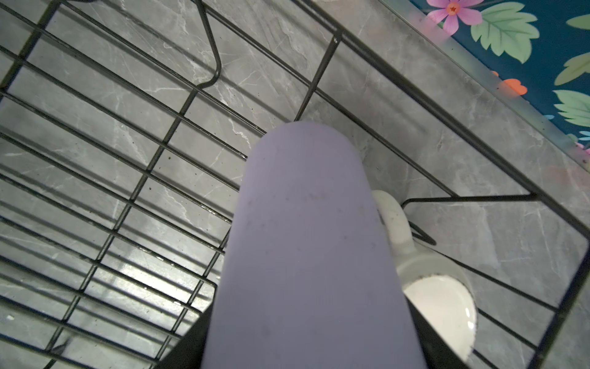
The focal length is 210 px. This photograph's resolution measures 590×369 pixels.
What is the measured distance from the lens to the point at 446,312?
12.0cm

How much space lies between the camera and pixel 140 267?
186 mm

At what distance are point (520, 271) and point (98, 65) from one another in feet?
1.640

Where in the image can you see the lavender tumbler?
(306, 239)

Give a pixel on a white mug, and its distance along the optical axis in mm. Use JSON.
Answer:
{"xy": [437, 297], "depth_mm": 118}

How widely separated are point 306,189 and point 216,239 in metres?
0.151

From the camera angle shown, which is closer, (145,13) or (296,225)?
(296,225)

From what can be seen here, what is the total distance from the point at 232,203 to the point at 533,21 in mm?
335

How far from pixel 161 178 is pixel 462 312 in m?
0.244

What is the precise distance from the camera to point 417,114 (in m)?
0.228

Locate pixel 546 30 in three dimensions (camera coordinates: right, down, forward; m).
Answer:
(0.232, -0.136, 0.201)

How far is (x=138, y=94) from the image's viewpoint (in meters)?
0.178

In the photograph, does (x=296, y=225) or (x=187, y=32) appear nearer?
(x=296, y=225)

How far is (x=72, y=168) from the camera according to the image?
0.172 m

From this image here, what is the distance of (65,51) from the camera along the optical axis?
167 millimetres

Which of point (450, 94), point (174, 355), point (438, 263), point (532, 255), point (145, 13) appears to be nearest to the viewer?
point (174, 355)

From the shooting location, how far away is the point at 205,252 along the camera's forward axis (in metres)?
0.195

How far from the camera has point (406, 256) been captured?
12.3 cm

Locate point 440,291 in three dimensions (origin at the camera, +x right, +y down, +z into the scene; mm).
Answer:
(74, 60, 118)
